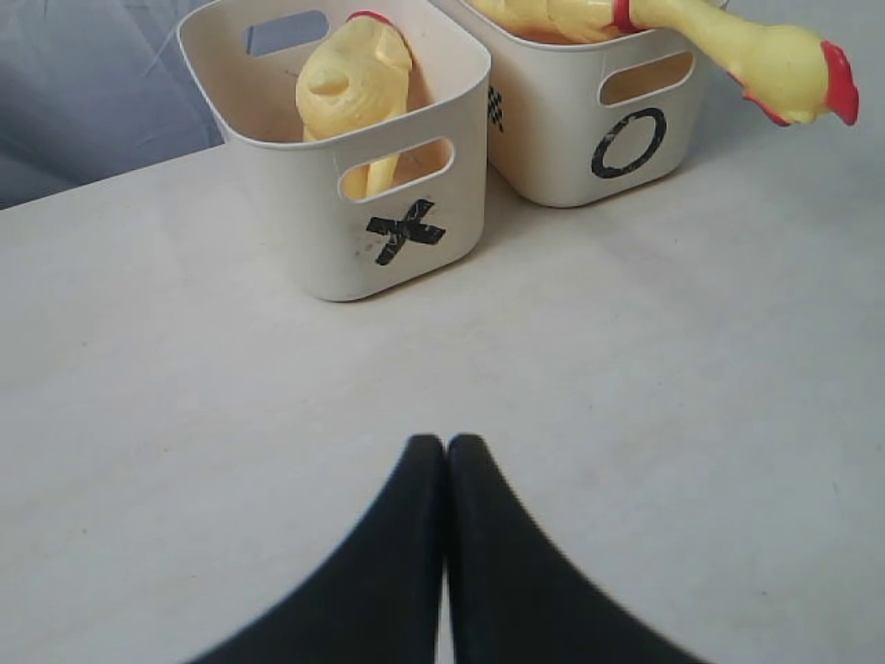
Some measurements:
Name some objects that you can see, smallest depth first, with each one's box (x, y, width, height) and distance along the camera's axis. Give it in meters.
yellow rubber chicken: [470, 0, 389, 126]; 0.369 m
beige plastic bin: [178, 0, 313, 302]; 0.452 m
beige plastic bin: [433, 0, 278, 208]; 0.476 m
yellow rubber chicken: [296, 11, 117, 188]; 0.495 m

